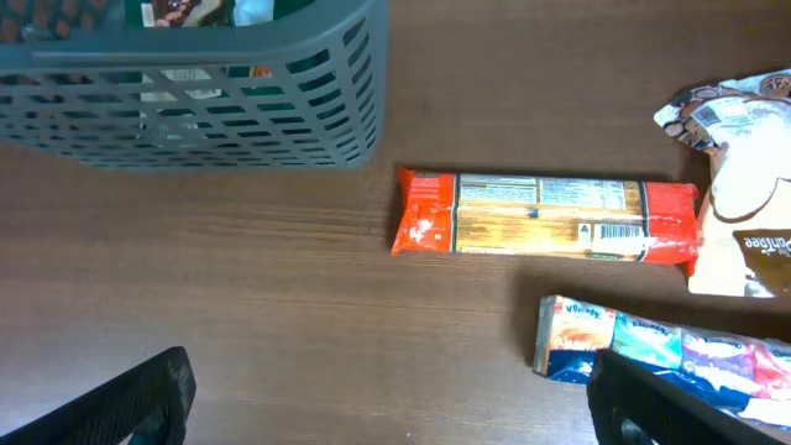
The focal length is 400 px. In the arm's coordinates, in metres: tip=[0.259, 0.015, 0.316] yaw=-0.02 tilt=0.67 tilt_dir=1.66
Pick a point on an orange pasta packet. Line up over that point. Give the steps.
Orange pasta packet: pixel (473, 214)
Where the gripper would land: (419, 331)
Gap right in the image ≈ 0.056 m
Gap up in the image ≈ 0.114 m
Image right, in the arm's axes = (cos(yaw), sin(yaw)) = (cos(-0.02), sin(-0.02)) = (1.000, -0.020)
Image up, in the arm's axes = (-sin(yaw), cos(yaw)) = (0.020, 1.000)
Move = gap right · image right + gap up · image up = 0.056 · (1.000, -0.020) + 0.114 · (0.020, 1.000) = (0.058, 0.113) m
Goal = tip + move = (0.259, 0.015) + (0.058, 0.113) = (0.317, 0.128) m
Length of the move = √(0.058² + 0.113²) = 0.127 m
Lined up before moving (within 0.02 m)? 0.127 ≥ 0.02, so no
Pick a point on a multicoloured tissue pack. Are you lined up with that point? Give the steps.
Multicoloured tissue pack: pixel (729, 368)
Where the gripper would land: (419, 331)
Gap right in the image ≈ 0.252 m
Gap up in the image ≈ -0.025 m
Image right, in the arm's axes = (cos(yaw), sin(yaw)) = (cos(-0.02), sin(-0.02)) = (1.000, -0.020)
Image up, in the arm's axes = (-sin(yaw), cos(yaw)) = (0.020, 1.000)
Move = gap right · image right + gap up · image up = 0.252 · (1.000, -0.020) + (-0.025) · (0.020, 1.000) = (0.252, -0.030) m
Goal = tip + move = (0.259, 0.015) + (0.252, -0.030) = (0.511, -0.015) m
Length of the move = √(0.252² + (-0.030)²) = 0.254 m
Lined up (within 0.02 m)? 0.254 ≥ 0.02, so no
